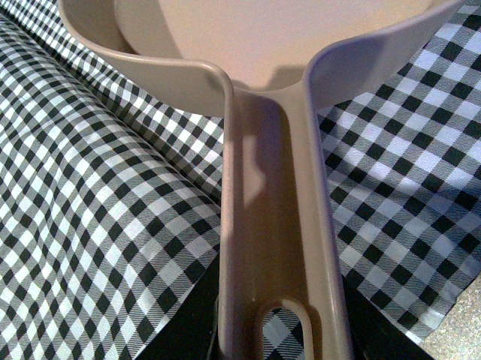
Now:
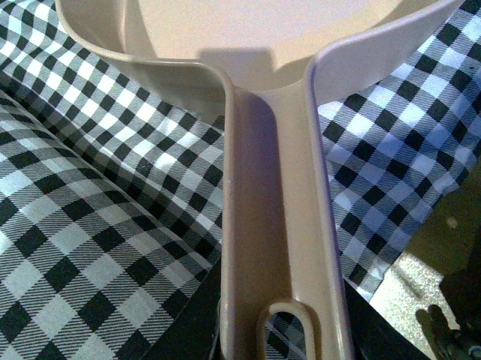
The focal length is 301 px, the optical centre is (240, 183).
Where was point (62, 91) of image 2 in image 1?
[177, 134]
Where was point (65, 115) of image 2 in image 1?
[178, 152]
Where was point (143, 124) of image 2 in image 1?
hidden
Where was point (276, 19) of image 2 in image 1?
hidden
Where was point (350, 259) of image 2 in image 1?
[420, 279]
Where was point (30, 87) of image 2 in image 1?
[154, 131]
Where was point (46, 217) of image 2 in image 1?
[182, 231]
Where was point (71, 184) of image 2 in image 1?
[195, 208]
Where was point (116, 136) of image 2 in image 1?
[219, 169]
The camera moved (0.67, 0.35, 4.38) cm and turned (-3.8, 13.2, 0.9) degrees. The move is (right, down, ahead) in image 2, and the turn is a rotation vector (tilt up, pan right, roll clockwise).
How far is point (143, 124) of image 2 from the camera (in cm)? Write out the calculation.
Same point in image 1: hidden, so can't triangulate
Estimated depth ≈ 20.0 cm
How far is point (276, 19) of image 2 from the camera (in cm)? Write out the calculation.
Same point in image 1: hidden, so can't triangulate
Estimated depth ≈ 19.2 cm
